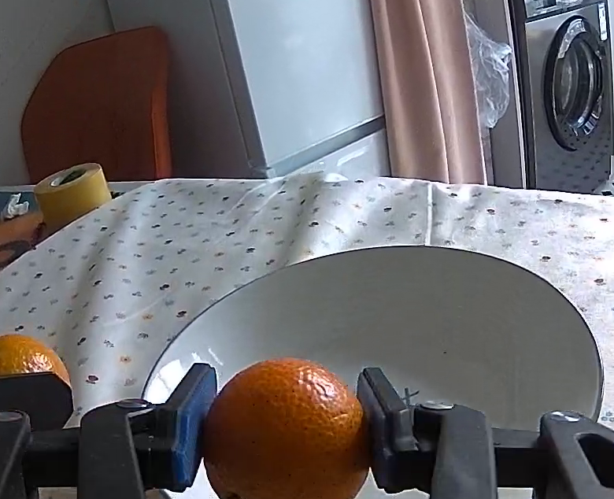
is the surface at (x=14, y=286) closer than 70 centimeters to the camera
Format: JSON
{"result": true}

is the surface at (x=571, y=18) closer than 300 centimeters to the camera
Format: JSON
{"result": true}

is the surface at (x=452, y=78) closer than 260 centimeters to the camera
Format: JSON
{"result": true}

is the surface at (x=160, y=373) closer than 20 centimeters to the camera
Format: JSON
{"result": false}

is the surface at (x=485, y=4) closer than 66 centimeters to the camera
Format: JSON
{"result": false}

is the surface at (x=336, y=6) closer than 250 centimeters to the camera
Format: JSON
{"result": true}

